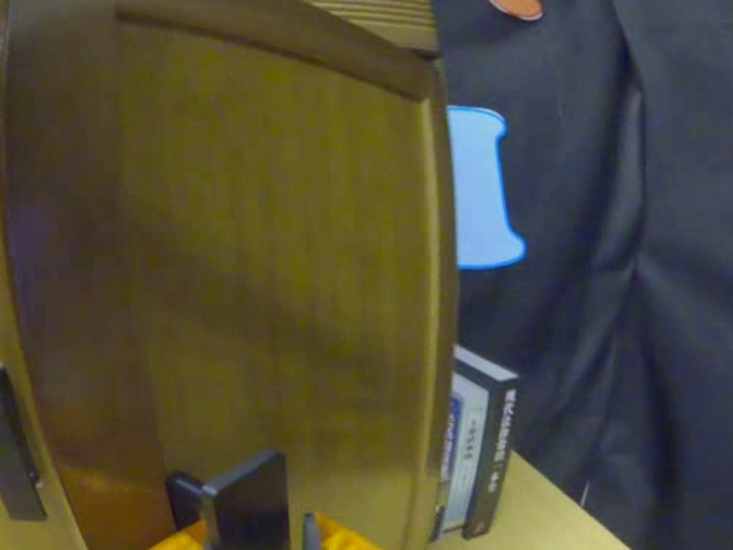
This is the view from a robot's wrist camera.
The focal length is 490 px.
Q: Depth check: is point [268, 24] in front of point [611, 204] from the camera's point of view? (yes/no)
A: yes
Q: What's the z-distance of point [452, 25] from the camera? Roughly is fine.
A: 66 centimetres
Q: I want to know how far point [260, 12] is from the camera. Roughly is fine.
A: 12 centimetres
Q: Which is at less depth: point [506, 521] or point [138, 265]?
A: point [138, 265]
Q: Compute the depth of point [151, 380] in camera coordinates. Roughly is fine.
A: 11 centimetres
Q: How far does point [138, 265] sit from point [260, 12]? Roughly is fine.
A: 9 centimetres
